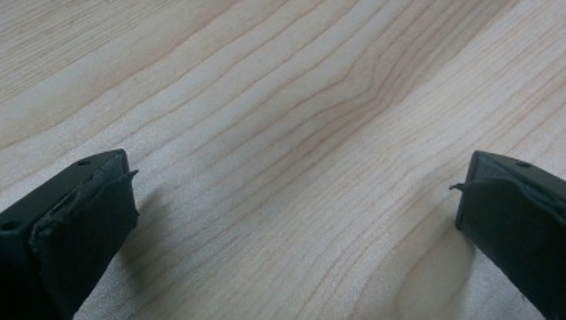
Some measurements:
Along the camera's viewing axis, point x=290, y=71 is 12.7 centimetres out.
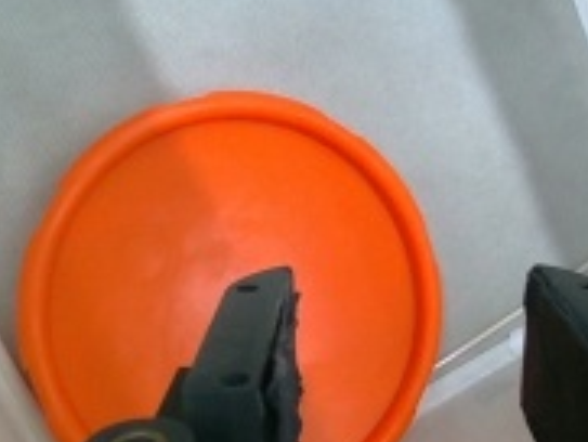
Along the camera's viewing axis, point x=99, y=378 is 23.9 centimetres out.
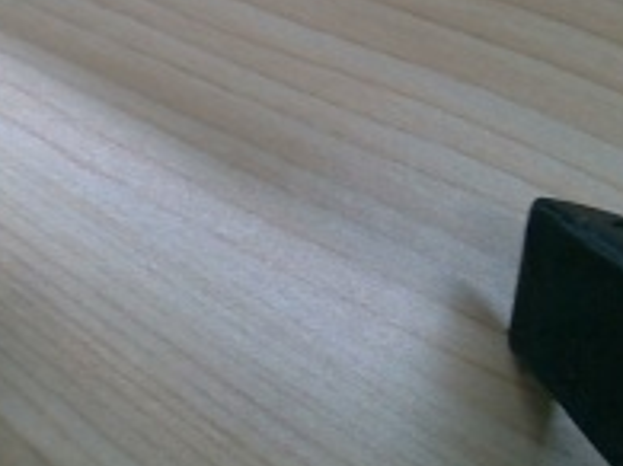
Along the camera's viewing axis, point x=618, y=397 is 7.9 centimetres out.
